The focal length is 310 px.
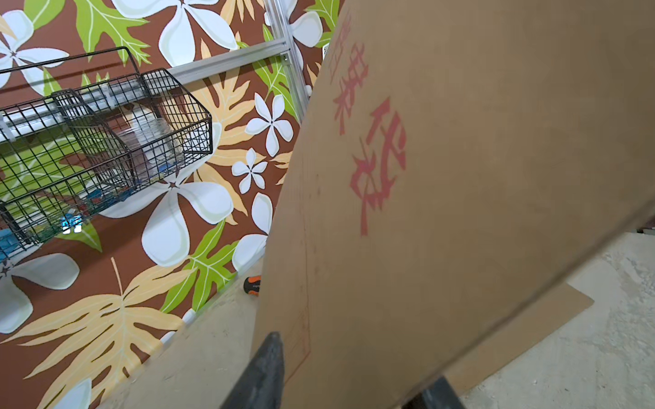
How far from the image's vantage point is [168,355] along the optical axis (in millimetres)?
546

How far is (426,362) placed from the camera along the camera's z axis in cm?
6.8

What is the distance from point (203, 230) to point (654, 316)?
2.332 feet

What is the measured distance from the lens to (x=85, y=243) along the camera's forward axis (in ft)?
1.613

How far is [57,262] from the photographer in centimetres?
47.0

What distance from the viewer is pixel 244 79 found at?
0.675 m

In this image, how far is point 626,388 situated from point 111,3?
2.668 ft

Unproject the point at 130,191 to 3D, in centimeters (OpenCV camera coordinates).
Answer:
(-24.8, -1.8, 40.1)

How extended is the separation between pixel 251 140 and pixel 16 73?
14.99 inches

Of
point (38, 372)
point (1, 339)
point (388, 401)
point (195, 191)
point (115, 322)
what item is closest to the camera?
point (388, 401)

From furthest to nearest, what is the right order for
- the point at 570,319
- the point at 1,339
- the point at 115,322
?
the point at 115,322 > the point at 1,339 > the point at 570,319

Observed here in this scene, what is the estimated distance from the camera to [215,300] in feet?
2.134

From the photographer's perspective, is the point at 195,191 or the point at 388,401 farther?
the point at 195,191

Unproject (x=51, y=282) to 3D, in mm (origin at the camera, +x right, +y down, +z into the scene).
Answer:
(-389, 100, 467)

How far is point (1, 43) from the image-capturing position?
0.388 m

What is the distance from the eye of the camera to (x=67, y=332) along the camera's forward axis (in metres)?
0.490

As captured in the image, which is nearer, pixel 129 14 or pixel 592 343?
pixel 592 343

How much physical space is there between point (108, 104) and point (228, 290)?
37.1cm

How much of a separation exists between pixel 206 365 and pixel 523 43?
0.564m

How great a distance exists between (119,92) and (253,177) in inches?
12.23

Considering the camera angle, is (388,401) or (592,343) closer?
(388,401)

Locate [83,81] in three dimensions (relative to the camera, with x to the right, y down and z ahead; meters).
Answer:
(-0.357, -0.171, 0.457)

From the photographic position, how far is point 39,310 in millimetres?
462
